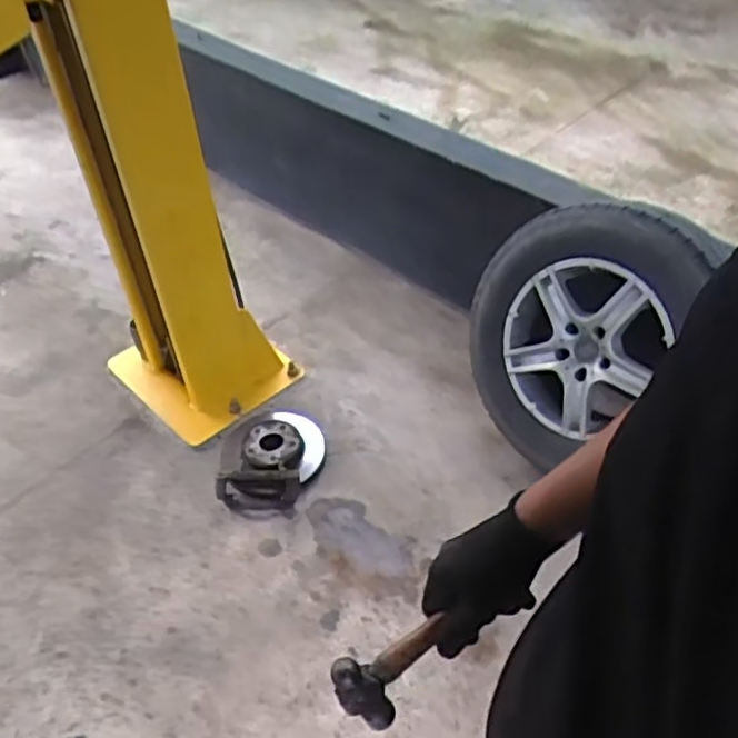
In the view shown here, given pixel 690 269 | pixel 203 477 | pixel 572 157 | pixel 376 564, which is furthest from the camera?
pixel 572 157

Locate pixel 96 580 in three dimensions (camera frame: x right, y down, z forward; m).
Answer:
(-0.610, 0.473, 1.660)

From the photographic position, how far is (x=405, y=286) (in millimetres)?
2327

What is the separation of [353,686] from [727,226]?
218.2cm

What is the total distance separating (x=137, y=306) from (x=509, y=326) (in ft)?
3.32

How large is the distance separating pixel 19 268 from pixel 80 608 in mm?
1494

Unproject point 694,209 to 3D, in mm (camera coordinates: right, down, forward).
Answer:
(1046, -513, 2391)

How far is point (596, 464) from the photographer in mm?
578

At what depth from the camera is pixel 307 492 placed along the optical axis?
69.29 inches

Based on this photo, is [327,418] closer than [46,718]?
No

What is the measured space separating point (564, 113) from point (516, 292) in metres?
1.42

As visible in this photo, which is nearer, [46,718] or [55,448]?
[46,718]

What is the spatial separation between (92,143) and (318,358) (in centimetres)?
80.7

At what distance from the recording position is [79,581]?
5.444 feet

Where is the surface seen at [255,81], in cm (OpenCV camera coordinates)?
(-42.1, -106.2, 274.5)

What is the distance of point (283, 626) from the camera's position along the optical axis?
60.75 inches

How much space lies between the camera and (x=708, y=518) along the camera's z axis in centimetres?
26.6

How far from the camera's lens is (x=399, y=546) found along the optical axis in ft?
5.49

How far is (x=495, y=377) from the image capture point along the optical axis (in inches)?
66.88

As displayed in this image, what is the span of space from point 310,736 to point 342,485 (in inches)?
22.52

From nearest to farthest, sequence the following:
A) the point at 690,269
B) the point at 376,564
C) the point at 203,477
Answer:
the point at 690,269, the point at 376,564, the point at 203,477

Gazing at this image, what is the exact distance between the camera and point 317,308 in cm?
228.2

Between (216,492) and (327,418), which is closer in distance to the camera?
(216,492)
